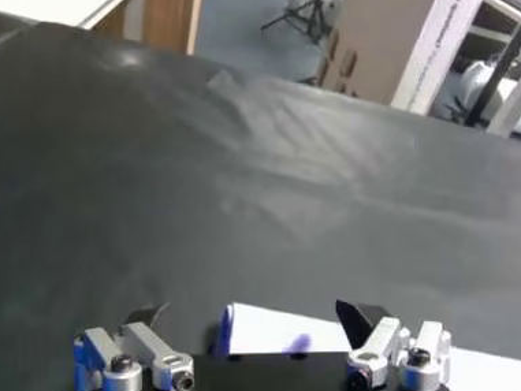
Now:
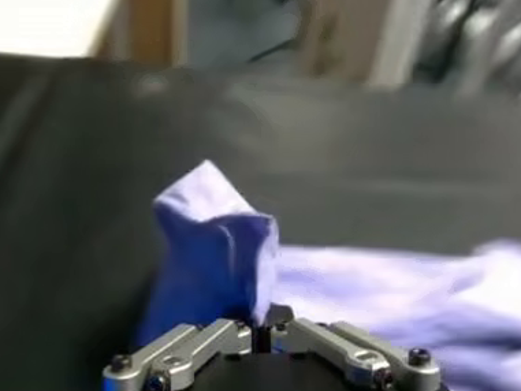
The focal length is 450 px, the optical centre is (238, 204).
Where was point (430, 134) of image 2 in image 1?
[425, 160]
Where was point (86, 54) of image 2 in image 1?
[74, 24]
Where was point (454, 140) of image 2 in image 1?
[452, 170]
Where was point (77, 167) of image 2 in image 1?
[10, 120]
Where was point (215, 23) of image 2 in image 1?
[243, 51]
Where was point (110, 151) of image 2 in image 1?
[55, 111]
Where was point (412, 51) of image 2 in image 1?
[430, 96]
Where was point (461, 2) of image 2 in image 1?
[490, 67]
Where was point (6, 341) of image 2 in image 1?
out of view
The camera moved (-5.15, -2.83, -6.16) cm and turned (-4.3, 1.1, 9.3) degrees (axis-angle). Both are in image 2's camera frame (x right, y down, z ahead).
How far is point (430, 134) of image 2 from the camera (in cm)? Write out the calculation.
Match in image 1: (425, 160)
Lens distortion: small
Without the rotation = (425, 160) rotated by (4.3, -1.1, -9.3) degrees = (405, 97)
Shift in y = 97 - 134 = -37 px
Pixels from centre = 97 - 204 = -107 px
Depth = (focal length * move down - pixels from centre * move ahead) / shift = (450 * (-2.83) - (-107) * (-6.16)) / (-37) = (-1273.5 - 659.12) / (-37) = -1932.62 / (-37) = 52.2 cm
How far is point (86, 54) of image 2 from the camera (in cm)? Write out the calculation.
Match in image 1: (74, 24)
Lens distortion: small
Without the rotation = (74, 24) rotated by (4.3, -1.1, -9.3) degrees = (28, 13)
Shift in x = 28 - 86 = -58 px
Pixels from centre = 28 - 238 = -210 px
Depth = (focal length * move right - pixels from centre * move ahead) / shift = (450 * (-5.15) - (-210) * (-6.16)) / (-58) = (-2317.5 - 1293.6) / (-58) = -3611.1 / (-58) = 62.3 cm
